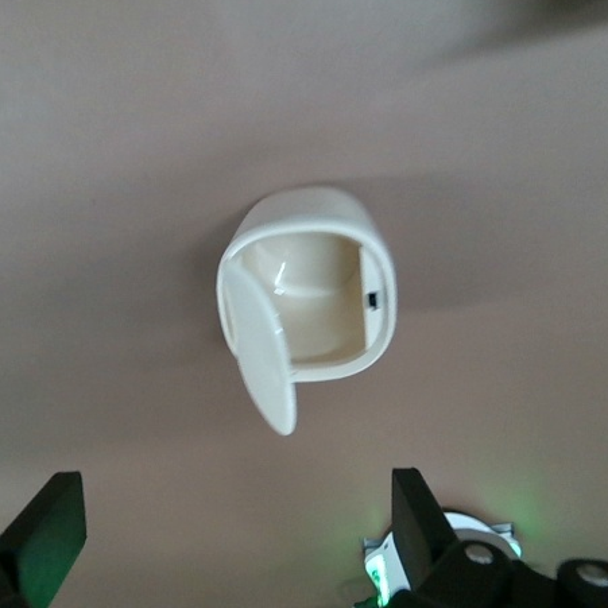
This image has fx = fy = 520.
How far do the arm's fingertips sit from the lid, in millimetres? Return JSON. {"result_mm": 240}
